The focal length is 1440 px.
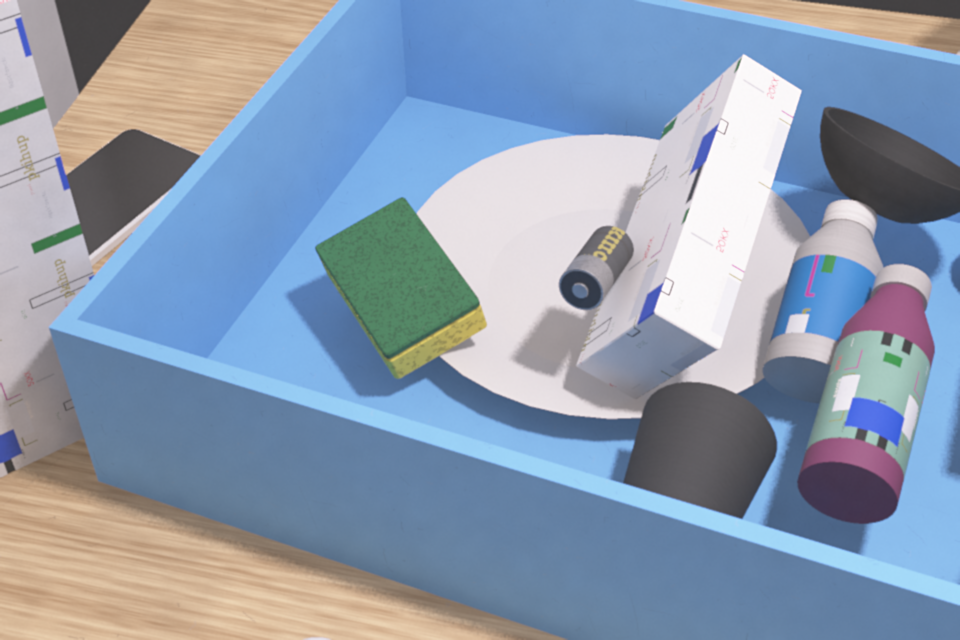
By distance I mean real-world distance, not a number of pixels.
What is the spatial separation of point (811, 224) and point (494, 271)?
21.2 centimetres

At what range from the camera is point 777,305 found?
0.863 meters

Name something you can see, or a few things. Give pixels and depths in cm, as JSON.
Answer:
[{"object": "bottle", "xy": [871, 403], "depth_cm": 70.1}, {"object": "box", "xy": [692, 231], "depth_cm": 75.3}]

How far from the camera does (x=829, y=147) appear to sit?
82.4 centimetres

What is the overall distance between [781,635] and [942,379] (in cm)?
25.5

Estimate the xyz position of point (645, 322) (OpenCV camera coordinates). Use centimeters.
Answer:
(8.5, 0.1, 73.7)

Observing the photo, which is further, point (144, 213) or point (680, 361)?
point (144, 213)

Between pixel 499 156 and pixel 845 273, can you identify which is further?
pixel 499 156

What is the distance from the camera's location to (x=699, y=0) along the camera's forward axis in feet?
3.742

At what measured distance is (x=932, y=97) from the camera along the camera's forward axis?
2.899 feet

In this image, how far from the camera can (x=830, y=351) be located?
769 millimetres

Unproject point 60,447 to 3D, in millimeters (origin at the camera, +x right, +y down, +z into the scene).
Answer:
(-238, 72, 816)

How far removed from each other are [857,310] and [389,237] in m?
0.269

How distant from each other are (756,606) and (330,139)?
451 mm

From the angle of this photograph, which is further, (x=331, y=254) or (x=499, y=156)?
(x=499, y=156)

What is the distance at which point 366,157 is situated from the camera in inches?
39.36

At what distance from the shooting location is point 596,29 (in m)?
0.947

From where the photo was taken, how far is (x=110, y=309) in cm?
74.7
